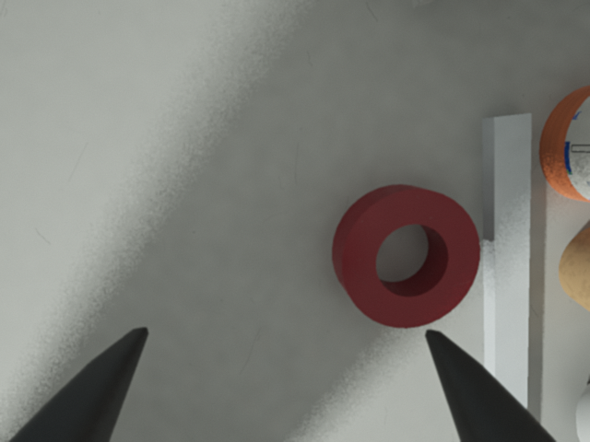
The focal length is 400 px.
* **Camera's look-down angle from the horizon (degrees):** 76 degrees
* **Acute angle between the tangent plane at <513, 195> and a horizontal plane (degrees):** 0 degrees
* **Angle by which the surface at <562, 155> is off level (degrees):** 89 degrees
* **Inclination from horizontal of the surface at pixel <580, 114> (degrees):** 90 degrees
